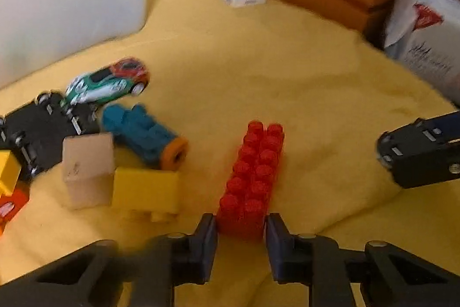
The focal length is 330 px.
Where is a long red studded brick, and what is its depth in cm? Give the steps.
Location: (253, 177)
Edge pixels: (231, 174), (274, 185)
Size in the image = sqrt((274 - 231)**2 + (185 - 174)**2) = 44 px
Real size ~ 2.2 cm
Distance from the camera = focal length * real size / size in the image = 330 * 2.2 / 44 = 16.5 cm
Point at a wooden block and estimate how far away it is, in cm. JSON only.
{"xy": [87, 170], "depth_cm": 14.7}
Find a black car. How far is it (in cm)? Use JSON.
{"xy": [37, 133], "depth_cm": 16.9}
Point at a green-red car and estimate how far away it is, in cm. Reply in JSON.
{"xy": [109, 85], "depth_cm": 20.9}
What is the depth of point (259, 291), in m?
0.142
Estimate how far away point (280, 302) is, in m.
0.139
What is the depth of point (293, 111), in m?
0.228
